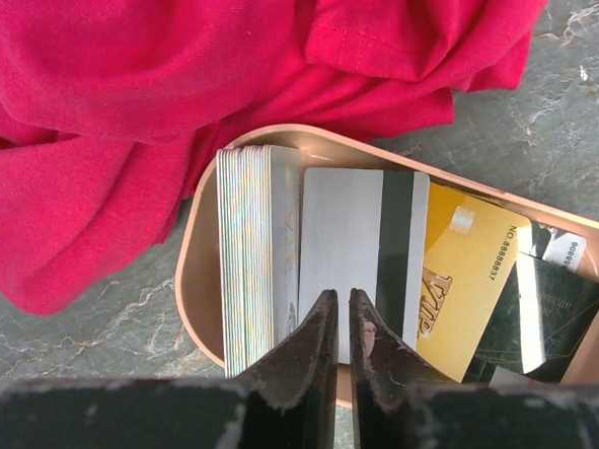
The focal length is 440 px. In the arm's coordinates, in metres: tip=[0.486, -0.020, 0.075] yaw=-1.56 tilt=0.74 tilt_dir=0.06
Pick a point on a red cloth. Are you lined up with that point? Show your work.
Red cloth: pixel (103, 90)
Where the gripper would land if lowered vertically: (348, 274)
Offset right in the image ≈ -0.054 m
Offset up in the image ≈ 0.062 m
Image right, in the arm's axes = (cos(yaw), sin(yaw)) = (cos(-1.56), sin(-1.56)) = (0.011, -1.000)
Image up, in the arm's axes = (-sin(yaw), cos(yaw)) = (1.000, 0.011)
Move = offset right × image right + offset up × image up = -0.054 × (0.011, -1.000) + 0.062 × (1.000, 0.011) = (0.061, 0.055) m
New position = tip + move = (0.486, -0.020) + (0.061, 0.055) = (0.547, 0.035) m
Length of the move = √(0.061² + 0.055²) = 0.082 m
Lined up (within 0.02 m)? 0.082 ≥ 0.02, so no
